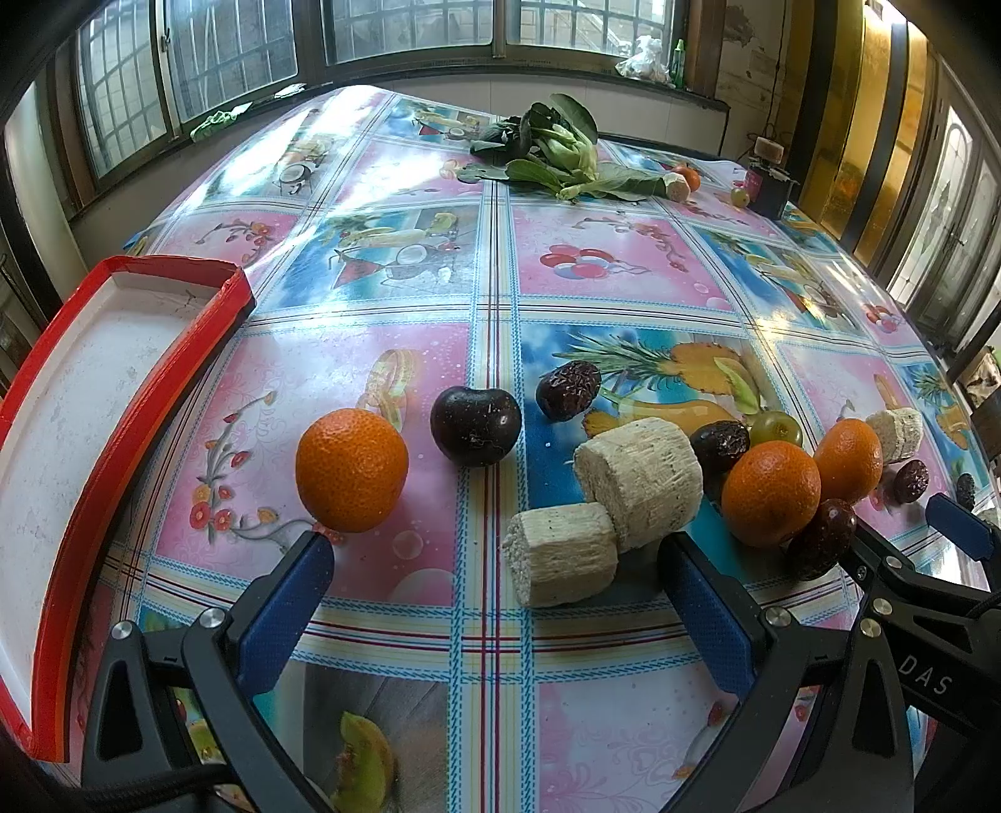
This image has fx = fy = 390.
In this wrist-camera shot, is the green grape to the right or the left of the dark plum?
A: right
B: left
A
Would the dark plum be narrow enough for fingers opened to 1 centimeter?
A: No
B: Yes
A
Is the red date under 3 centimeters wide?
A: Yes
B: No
A
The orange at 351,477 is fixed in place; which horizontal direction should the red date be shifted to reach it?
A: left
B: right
A
